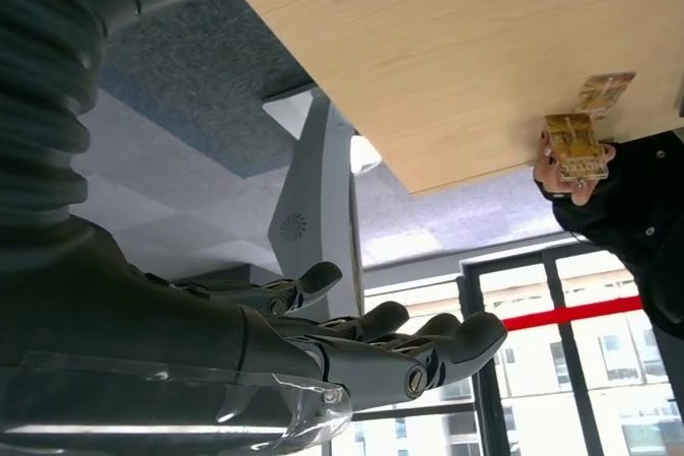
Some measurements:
### Tell me the width of the card at column 578, row 151 in the real world. Measure in metres.
Close to 0.051 meters.

### Let me know the length of the card at column 578, row 151. Measure in metres.
Approximately 0.082 meters.

### Estimate how far from the lens the card at column 578, row 151 is. Measure in metres.
I'd say 0.508 meters.

